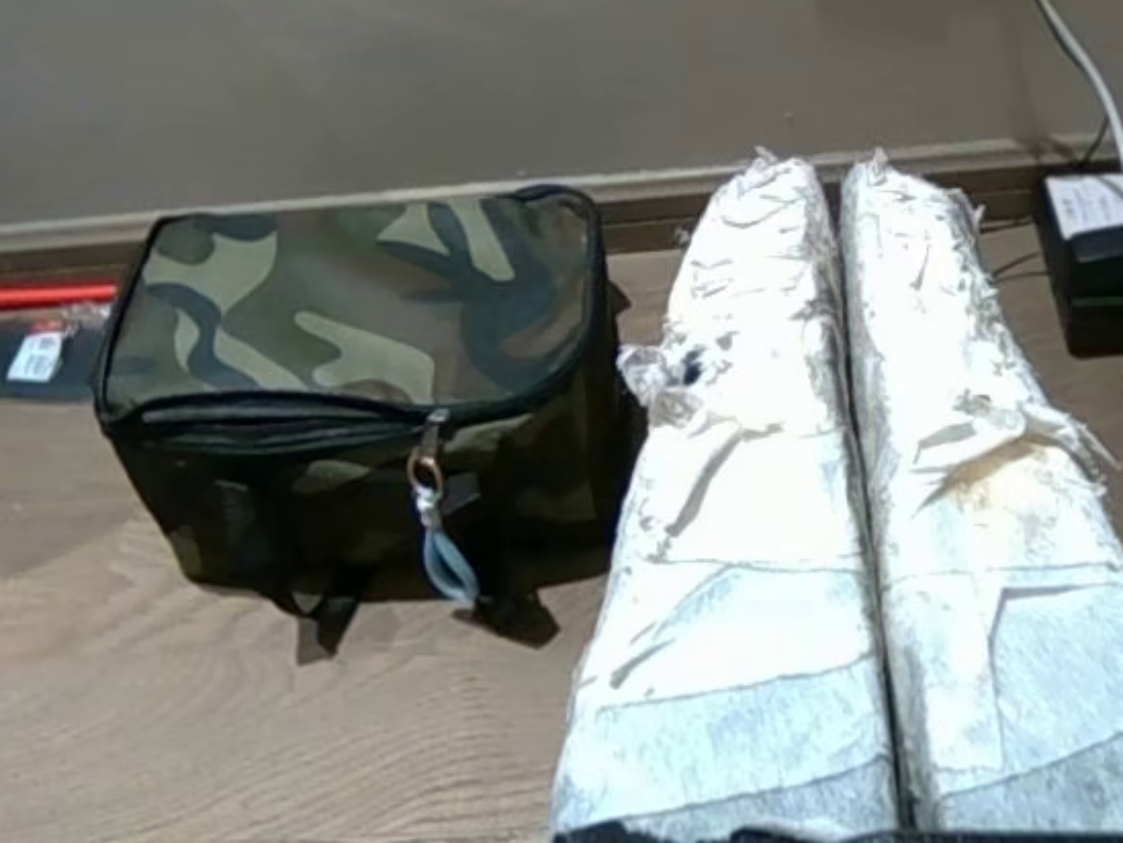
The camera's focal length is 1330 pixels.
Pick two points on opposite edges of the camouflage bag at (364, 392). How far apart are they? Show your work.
Real size ≈ 26.3 cm
Endpoints: (350, 207), (380, 594)
Size in the image = √((380 − 350)² + (594 − 207)²) = 388 px
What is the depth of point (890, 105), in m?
1.034
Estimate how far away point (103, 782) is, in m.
0.820
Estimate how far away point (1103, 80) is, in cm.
101.5
